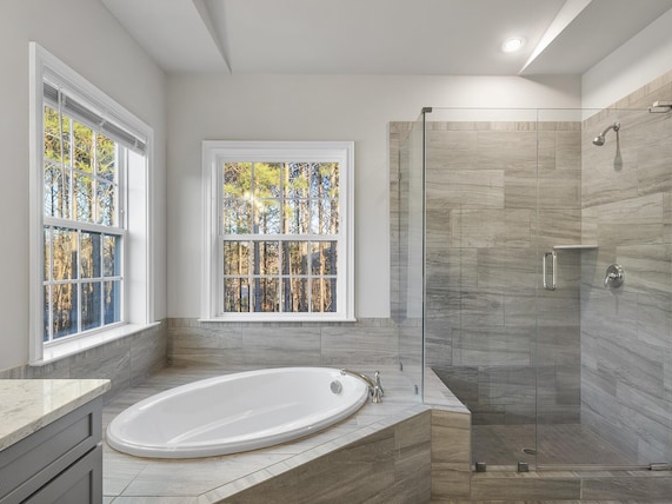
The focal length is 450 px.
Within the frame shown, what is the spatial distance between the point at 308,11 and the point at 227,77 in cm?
86

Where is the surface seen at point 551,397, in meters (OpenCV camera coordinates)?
(1.22, 0.82, 2.53)

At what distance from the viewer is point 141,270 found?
289cm

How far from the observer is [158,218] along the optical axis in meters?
3.07

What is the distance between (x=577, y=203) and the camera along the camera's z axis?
2498mm

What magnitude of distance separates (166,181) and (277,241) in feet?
2.95

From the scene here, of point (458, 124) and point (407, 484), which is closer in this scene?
point (407, 484)

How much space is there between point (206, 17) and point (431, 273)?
199 centimetres

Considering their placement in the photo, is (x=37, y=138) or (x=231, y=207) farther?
(x=231, y=207)

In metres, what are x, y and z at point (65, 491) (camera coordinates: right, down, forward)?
(-0.62, 0.55, 1.02)

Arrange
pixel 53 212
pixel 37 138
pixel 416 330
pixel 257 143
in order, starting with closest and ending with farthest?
pixel 37 138
pixel 53 212
pixel 416 330
pixel 257 143

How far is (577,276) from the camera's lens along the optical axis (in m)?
2.50

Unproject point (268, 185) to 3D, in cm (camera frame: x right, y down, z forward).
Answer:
(-50, -49, 330)

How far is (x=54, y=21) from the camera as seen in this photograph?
6.37 feet

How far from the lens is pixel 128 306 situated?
2.91 m

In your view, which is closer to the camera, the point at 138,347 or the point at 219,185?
the point at 138,347

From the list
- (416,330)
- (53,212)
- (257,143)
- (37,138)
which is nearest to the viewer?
(37,138)

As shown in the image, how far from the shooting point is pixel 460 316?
9.10ft

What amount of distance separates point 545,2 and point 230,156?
7.23 ft

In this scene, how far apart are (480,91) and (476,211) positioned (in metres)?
1.07

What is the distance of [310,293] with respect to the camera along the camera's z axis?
3.32 m

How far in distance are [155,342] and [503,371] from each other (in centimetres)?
224

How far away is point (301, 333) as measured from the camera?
3.21 metres
